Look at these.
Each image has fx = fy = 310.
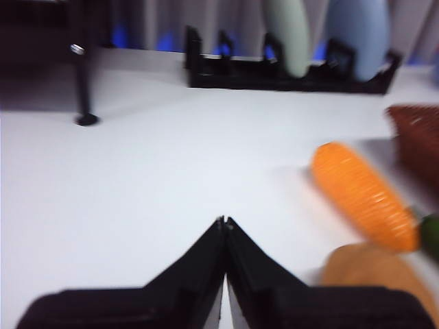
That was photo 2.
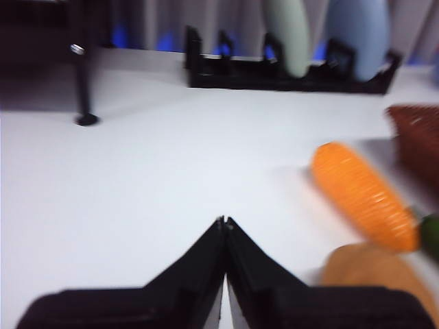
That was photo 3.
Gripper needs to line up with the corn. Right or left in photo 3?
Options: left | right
right
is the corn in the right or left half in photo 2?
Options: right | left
right
